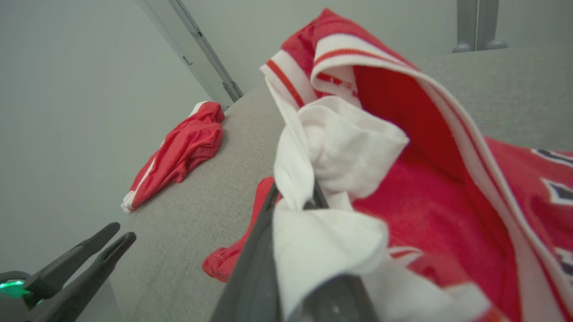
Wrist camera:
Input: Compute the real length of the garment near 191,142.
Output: 25.5 cm
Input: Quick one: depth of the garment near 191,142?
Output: 35.0 cm
